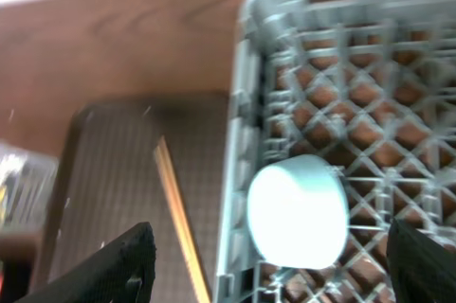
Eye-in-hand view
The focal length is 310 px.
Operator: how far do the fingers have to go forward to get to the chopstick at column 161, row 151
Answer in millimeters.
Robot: 336
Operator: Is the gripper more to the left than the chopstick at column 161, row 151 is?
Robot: no
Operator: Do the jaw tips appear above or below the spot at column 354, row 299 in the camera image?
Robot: above
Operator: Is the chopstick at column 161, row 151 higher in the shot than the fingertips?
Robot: yes
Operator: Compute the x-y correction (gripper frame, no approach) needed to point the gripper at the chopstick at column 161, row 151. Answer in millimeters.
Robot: 171 left, 144 down
